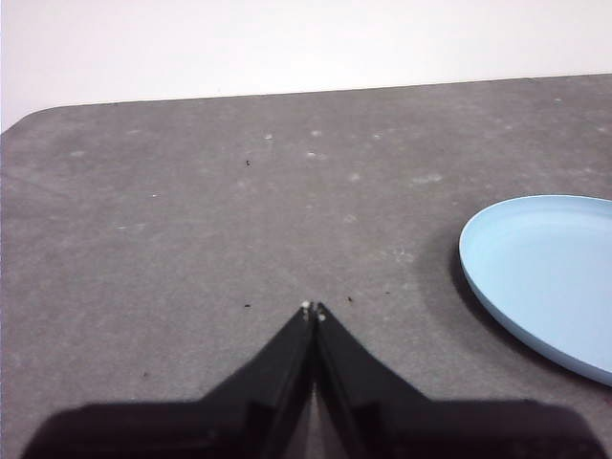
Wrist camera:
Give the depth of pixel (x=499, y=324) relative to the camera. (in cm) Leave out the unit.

28.8

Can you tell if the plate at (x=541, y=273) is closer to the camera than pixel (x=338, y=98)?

Yes.

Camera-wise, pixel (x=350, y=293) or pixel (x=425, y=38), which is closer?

pixel (x=350, y=293)

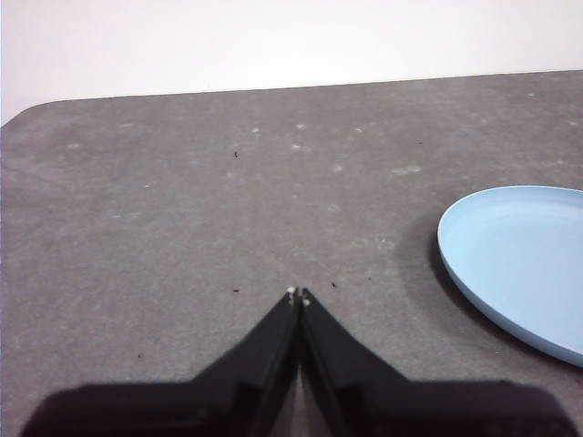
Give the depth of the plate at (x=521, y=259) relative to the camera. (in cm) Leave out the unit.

32.5

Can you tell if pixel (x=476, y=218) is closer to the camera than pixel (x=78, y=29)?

Yes.

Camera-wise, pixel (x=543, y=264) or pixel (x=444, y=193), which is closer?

pixel (x=543, y=264)

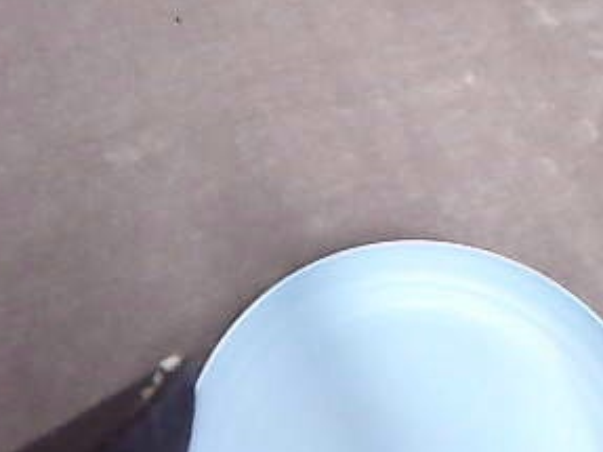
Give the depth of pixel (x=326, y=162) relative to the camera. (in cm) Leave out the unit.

48.2

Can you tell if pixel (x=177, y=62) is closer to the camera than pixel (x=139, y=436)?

No.

